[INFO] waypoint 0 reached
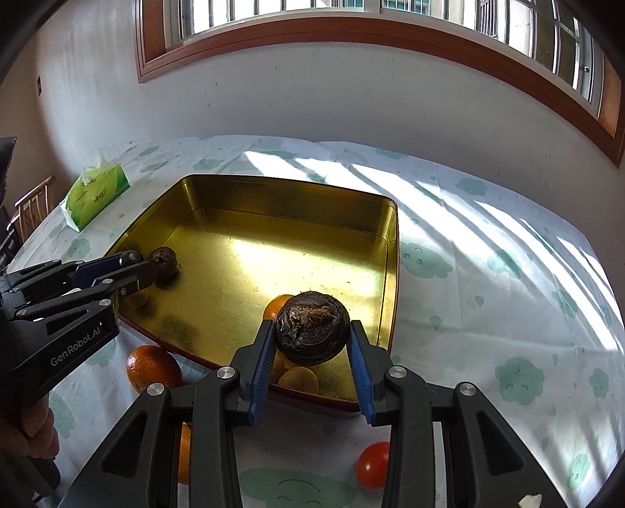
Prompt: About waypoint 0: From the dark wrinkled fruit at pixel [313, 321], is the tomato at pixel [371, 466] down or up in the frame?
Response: Down.

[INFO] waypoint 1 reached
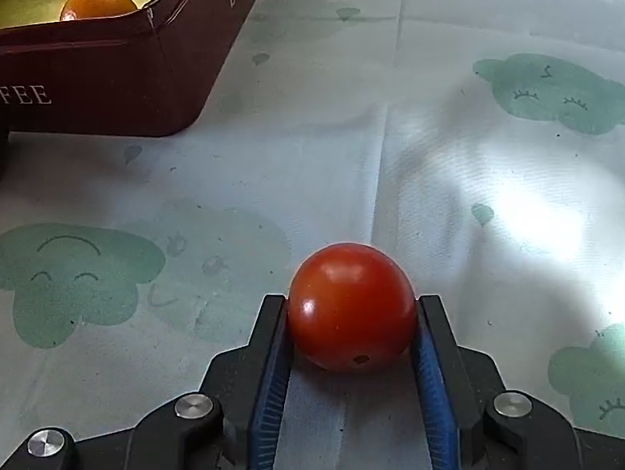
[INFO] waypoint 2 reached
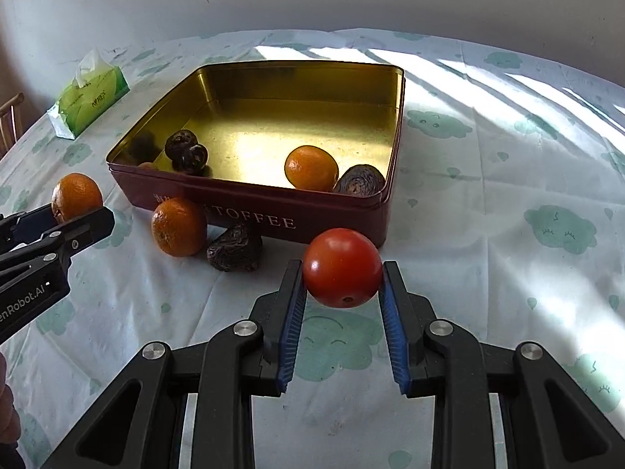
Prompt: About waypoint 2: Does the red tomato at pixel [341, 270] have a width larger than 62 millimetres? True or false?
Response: False.

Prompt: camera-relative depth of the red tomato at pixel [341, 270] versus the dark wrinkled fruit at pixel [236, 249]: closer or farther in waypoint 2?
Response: Closer.

